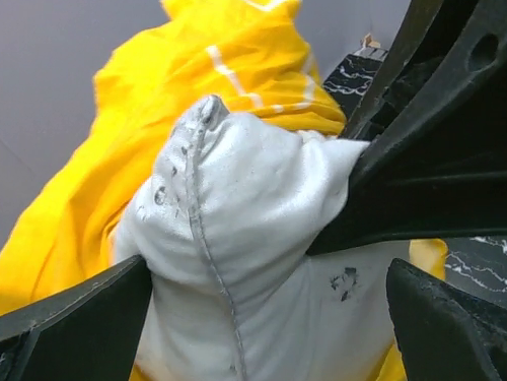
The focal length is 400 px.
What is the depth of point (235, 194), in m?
0.116
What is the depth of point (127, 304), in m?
0.126
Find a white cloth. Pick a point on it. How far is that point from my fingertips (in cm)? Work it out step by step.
Where the fingertips would meet: pixel (266, 267), depth: about 14.9 cm
White cloth: pixel (266, 335), depth: about 14.1 cm
Forward = object depth - fingertip depth = 14.1 - 14.9 = -0.8 cm
Right of the fingertips: about 0.0 cm
Down from the fingertips: about 2.3 cm
Total distance = sqrt(forward^2 + right^2 + down^2) = sqrt((-0.8)^2 + 0.0^2 + 2.3^2) = 2.4 cm
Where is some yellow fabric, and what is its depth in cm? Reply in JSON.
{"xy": [205, 57], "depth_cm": 22.2}
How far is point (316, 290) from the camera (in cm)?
14.8
